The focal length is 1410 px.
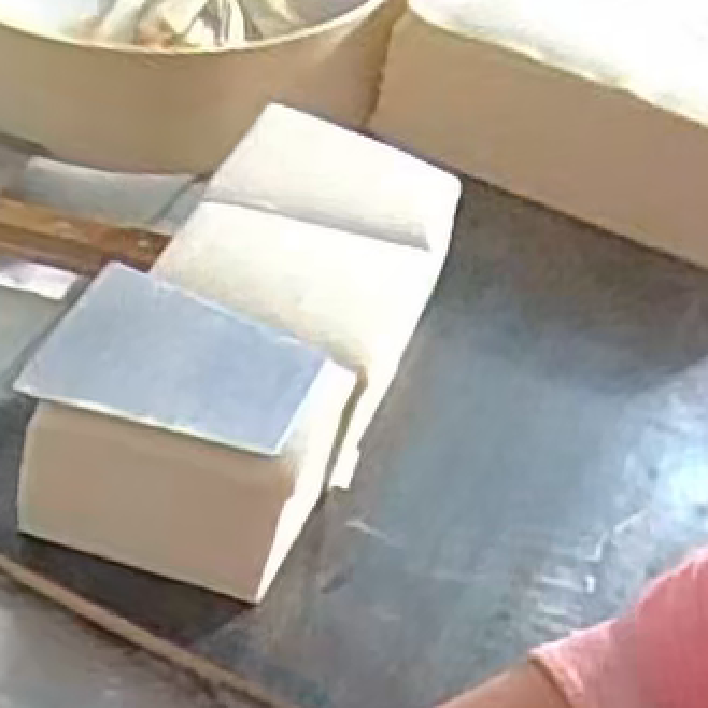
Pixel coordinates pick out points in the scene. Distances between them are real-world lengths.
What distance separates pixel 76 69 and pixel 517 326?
27.1 centimetres

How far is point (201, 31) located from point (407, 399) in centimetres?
29.4

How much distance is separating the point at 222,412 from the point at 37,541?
0.119 meters

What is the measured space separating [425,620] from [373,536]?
0.151ft

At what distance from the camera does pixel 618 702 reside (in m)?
0.300

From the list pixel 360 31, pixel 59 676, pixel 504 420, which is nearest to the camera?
pixel 59 676

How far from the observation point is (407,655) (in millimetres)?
602

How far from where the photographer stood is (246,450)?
54.1 centimetres

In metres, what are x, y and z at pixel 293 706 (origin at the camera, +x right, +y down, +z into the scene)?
(-0.025, 0.146, 0.574)

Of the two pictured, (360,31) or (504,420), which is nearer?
(504,420)

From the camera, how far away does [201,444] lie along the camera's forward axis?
54.4 centimetres

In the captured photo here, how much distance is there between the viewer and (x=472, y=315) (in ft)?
2.493

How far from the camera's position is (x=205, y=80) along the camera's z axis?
76.0 centimetres

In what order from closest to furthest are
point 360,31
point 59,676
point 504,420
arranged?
point 59,676
point 504,420
point 360,31

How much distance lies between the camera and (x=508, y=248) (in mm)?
826

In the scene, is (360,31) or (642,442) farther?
(360,31)

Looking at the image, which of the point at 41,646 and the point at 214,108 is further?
the point at 214,108

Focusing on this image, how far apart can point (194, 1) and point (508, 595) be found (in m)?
0.430

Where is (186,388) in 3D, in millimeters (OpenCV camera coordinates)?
(-66, 14, 548)

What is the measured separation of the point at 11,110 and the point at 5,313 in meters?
0.120

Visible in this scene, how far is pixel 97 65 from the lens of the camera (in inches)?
29.20

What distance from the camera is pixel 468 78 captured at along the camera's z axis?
0.806 m

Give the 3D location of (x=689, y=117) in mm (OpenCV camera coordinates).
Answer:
(175, -123, 770)
